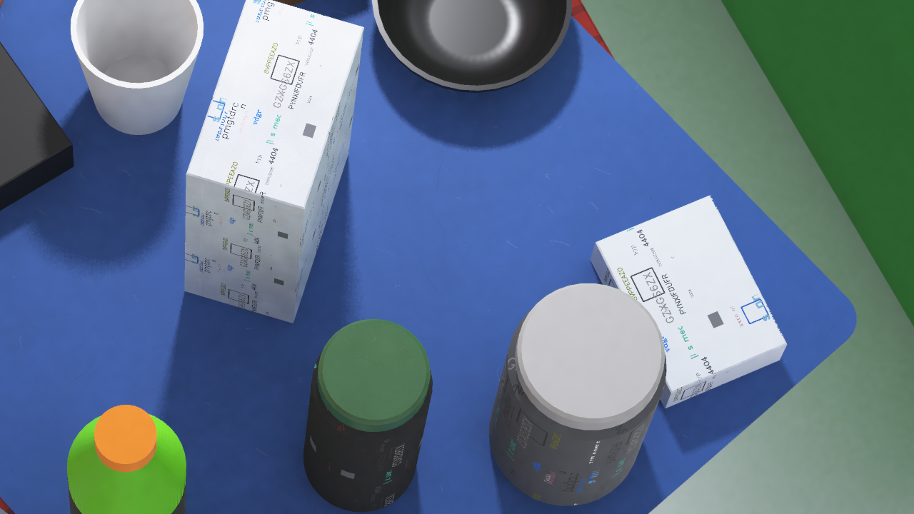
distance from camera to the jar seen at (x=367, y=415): 5.8 feet.
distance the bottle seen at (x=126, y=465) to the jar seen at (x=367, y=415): 0.4 feet.
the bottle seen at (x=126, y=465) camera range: 5.7 feet.
